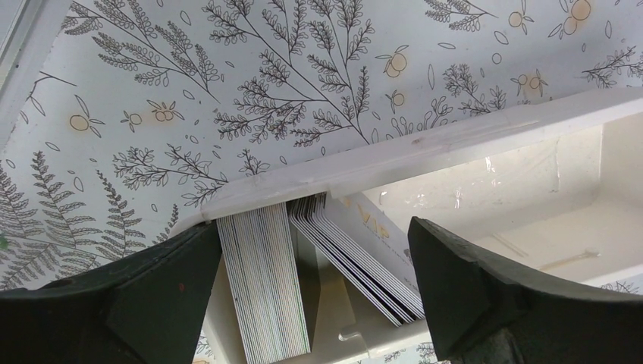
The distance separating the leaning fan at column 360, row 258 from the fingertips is 1.0 inches.
